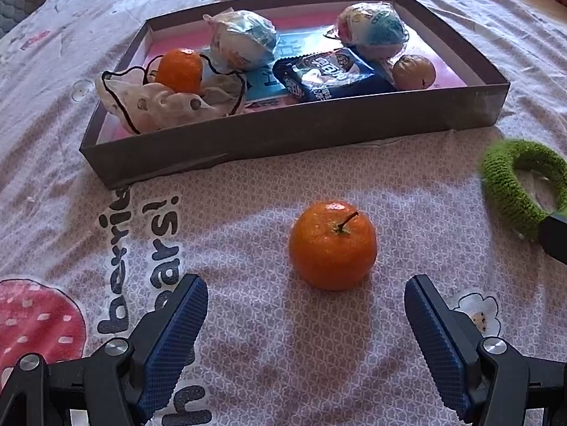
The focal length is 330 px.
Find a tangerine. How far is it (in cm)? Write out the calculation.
Location: (333, 239)
Endpoints: (332, 201), (332, 290)
Size in the image = 290 - 201 = 89 px
Physical size: about 3.8 cm
Distance = focal length * physical size / size in the image = 330 * 3.8 / 89 = 14.1 cm
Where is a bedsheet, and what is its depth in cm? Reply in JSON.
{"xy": [303, 395], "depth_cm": 12.0}
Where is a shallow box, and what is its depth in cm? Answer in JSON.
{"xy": [468, 101], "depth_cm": 20.4}
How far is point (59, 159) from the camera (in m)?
0.212
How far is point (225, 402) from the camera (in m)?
0.118
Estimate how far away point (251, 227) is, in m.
0.168
